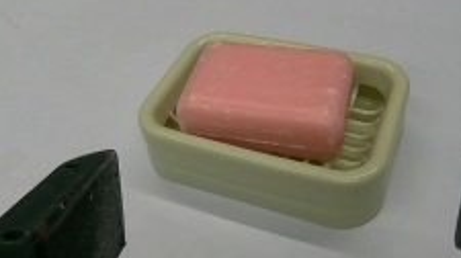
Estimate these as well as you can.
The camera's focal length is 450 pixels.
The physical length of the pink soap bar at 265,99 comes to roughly 7.4 centimeters.
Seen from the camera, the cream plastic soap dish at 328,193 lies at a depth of 18.7 centimeters.
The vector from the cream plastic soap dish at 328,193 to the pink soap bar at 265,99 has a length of 5.0 centimeters.
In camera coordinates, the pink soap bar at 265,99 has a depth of 19.7 centimeters.
